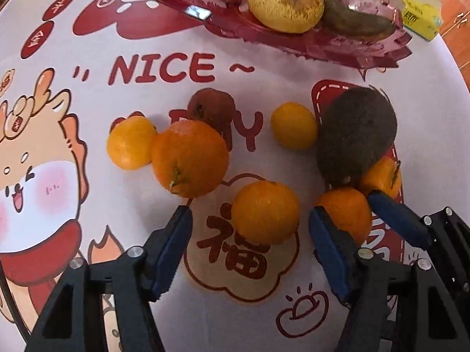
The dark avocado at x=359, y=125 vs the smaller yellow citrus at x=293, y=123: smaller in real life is the smaller yellow citrus.
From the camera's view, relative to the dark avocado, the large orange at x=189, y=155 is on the left.
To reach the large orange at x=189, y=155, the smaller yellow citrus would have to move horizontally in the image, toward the left.
